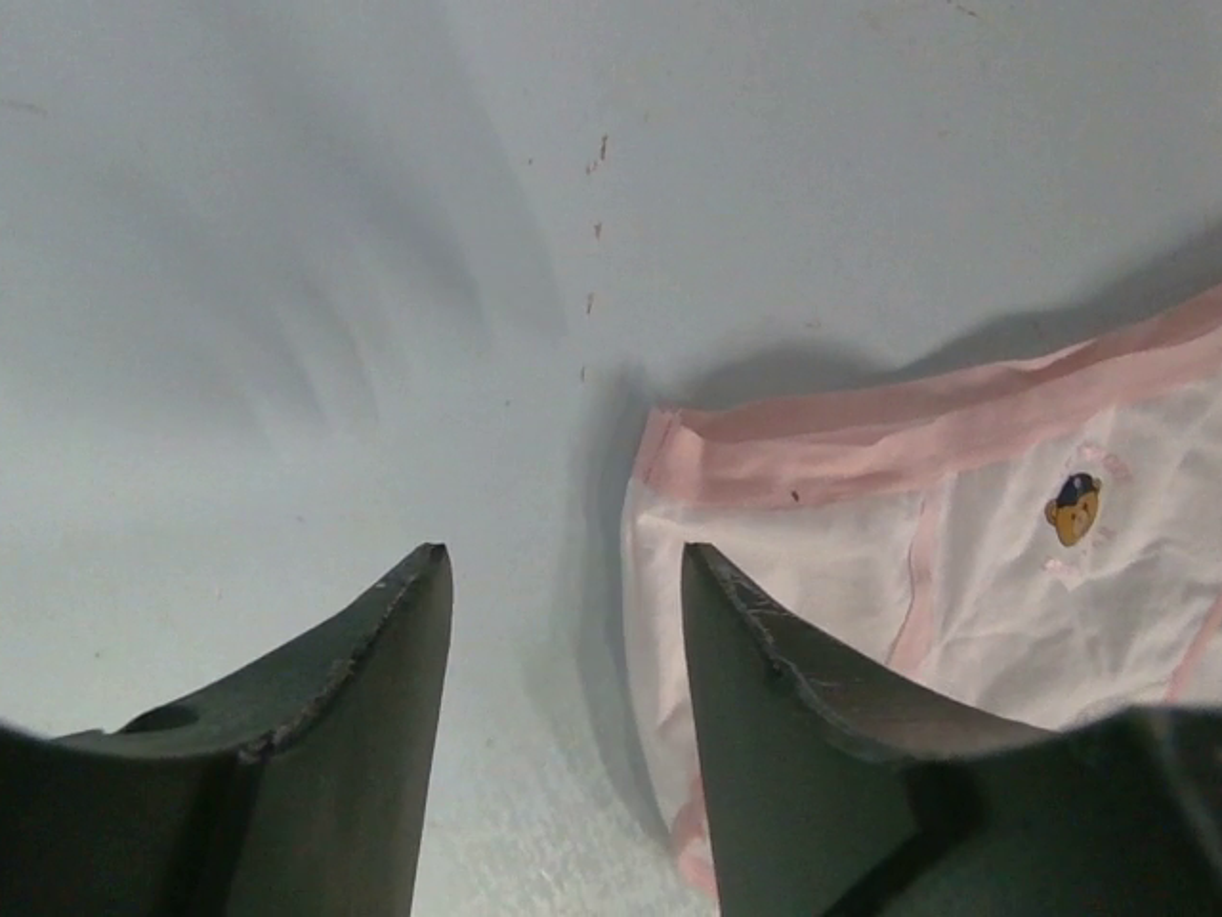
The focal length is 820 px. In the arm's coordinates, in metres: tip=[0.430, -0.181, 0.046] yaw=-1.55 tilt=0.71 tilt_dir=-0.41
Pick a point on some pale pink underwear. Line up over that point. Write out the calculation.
Pale pink underwear: at (1070, 526)
Where the gripper would land: (512, 511)
Error right in the picture ~ 0.172 m
Error up in the picture ~ -0.024 m
Picture right, in the arm's axes = (cos(yaw), sin(yaw)) = (cos(-1.55), sin(-1.55)) = (0.021, -1.000)
Picture up, in the arm's axes = (-sin(yaw), cos(yaw)) = (1.000, 0.021)
Move = error right * picture right + error up * picture up = 0.172 * (0.021, -1.000) + (-0.024) * (1.000, 0.021) = (-0.020, -0.173) m
Target = tip + move = (0.430, -0.181) + (-0.020, -0.173) = (0.410, -0.354) m
Distance to move = sqrt((-0.020)**2 + (-0.173)**2) = 0.174 m
Lined up already (within 0.02 m)? 0.174 >= 0.02, so no
